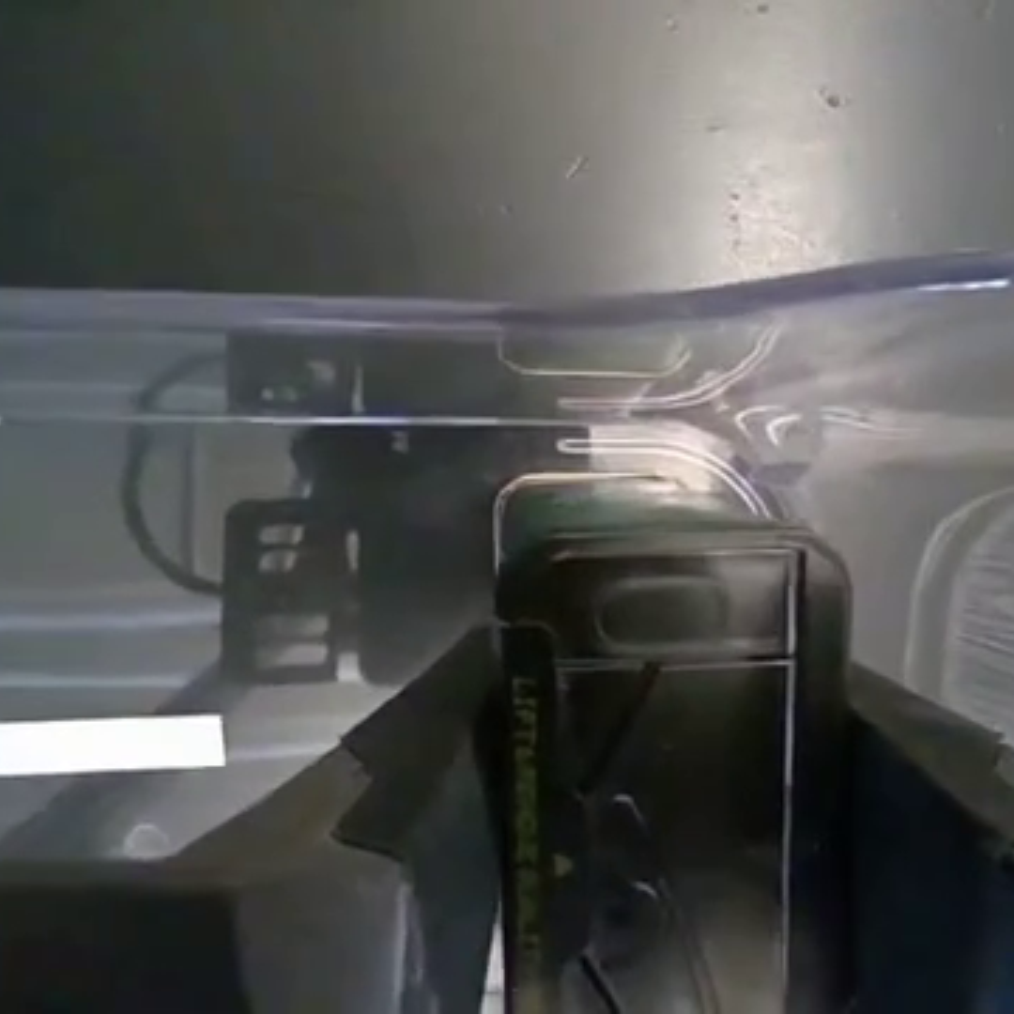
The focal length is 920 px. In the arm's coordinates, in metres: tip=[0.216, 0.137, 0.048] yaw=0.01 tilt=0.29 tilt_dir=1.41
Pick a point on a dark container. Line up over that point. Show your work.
Dark container: at (649, 745)
Spot straight below the gripper: (638, 665)
Offset right in the picture ≈ -0.003 m
Offset up in the picture ≈ -0.001 m
Picture right, in the arm's axes = (cos(yaw), sin(yaw)) = (cos(0.01), sin(0.01)) = (1.000, 0.010)
Picture up, in the arm's axes = (-sin(yaw), cos(yaw)) = (-0.010, 1.000)
Move = offset right * picture right + offset up * picture up = -0.003 * (1.000, 0.010) + (-0.001) * (-0.010, 1.000) = (-0.003, -0.001) m
Target = tip + move = (0.216, 0.137) + (-0.003, -0.001) = (0.213, 0.136) m
Distance to move = sqrt((-0.003)^2 + (-0.001)^2) = 0.003 m
Already lined up (within 0.02 m)? 0.003 < 0.02, so yes
